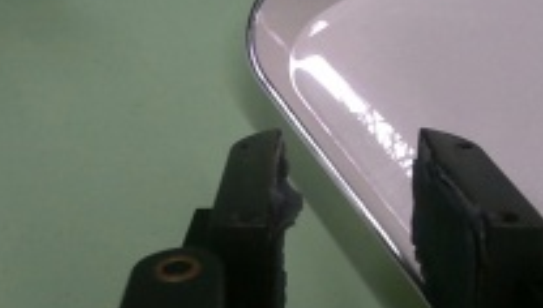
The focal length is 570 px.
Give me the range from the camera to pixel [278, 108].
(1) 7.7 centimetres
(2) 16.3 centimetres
2
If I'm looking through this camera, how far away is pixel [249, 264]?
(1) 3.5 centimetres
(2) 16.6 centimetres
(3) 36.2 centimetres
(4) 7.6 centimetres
4
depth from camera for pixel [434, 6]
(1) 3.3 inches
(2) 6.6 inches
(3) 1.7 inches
2
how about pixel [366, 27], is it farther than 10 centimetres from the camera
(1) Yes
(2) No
1
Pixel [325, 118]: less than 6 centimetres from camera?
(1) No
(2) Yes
1
